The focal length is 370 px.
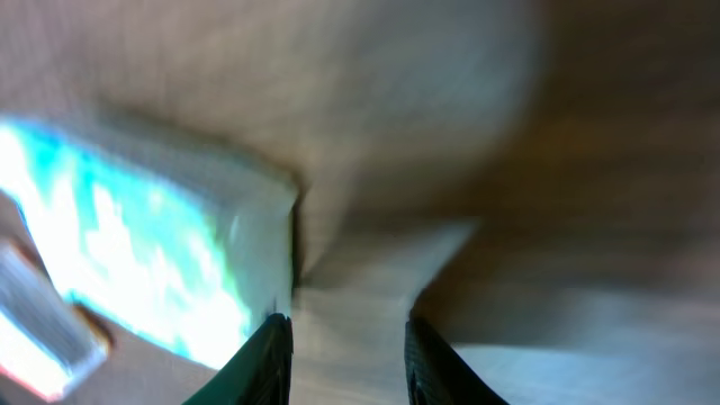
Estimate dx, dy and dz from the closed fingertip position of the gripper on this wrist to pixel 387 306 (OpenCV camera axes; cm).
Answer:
(0.8, -0.7, 0.2)

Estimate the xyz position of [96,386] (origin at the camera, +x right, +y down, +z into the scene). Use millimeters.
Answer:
(-168, 119, 233)

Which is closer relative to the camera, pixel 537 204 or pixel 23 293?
pixel 537 204

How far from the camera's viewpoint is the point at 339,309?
0.105m

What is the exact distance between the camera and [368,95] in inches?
2.85

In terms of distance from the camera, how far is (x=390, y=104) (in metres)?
0.071

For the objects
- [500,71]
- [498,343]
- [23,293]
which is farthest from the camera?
[23,293]

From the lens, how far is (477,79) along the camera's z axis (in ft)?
0.208

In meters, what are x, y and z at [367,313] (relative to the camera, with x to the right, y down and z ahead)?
(0.003, 0.031, 0.101)

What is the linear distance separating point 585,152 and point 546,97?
12 millimetres

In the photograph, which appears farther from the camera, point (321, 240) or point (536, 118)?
point (321, 240)

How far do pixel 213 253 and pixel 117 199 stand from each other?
2.9cm

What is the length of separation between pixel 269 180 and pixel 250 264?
2.0 cm

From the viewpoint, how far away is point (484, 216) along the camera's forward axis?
2.92 inches

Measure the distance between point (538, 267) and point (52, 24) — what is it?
0.453 ft

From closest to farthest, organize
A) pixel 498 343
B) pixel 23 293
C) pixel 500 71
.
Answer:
pixel 500 71 < pixel 498 343 < pixel 23 293

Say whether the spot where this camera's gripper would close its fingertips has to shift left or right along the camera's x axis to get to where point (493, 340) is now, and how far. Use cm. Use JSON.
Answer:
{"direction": "right", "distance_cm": 3.3}

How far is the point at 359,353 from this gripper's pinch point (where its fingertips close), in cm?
1.9

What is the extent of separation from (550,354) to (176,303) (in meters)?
0.092

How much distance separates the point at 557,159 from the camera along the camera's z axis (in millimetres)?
64

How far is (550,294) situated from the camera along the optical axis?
2.99 inches

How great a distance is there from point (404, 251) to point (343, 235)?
0.62 inches

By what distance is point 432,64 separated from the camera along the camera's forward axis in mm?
65

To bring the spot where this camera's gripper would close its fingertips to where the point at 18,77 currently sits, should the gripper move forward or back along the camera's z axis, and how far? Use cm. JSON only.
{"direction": "forward", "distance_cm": 2.1}

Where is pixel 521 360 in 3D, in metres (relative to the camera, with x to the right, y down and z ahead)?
(0.039, 0.038, 0.087)

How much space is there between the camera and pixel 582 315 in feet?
0.247

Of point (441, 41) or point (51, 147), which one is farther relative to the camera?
point (51, 147)
